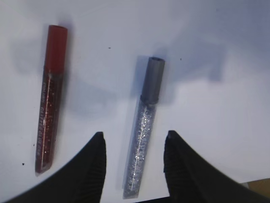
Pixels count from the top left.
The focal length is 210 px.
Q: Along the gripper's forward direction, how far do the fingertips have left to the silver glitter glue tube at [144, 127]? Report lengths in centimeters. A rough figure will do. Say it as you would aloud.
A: Four centimetres
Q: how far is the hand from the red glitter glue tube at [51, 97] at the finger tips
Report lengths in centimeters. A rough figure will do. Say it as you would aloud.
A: Eight centimetres
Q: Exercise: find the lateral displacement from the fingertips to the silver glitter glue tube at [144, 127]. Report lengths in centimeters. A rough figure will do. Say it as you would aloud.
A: Right by one centimetre
